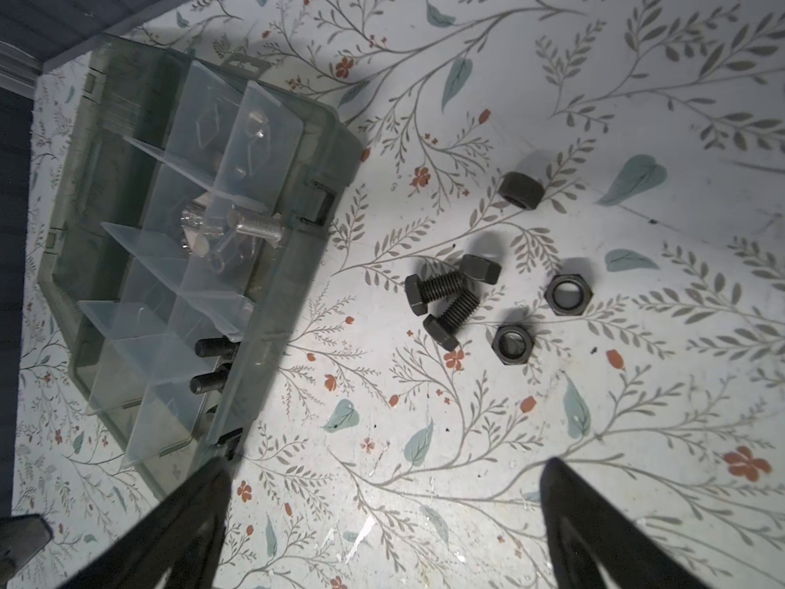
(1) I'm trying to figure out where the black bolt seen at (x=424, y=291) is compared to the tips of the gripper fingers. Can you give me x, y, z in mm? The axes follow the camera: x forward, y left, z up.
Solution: [112, -24, 48]
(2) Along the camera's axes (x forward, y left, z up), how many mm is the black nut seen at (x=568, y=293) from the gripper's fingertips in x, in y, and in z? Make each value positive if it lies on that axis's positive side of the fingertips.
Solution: [88, -101, 47]
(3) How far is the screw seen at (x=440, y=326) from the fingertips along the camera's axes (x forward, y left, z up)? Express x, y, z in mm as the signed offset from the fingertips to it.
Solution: [100, -33, 29]
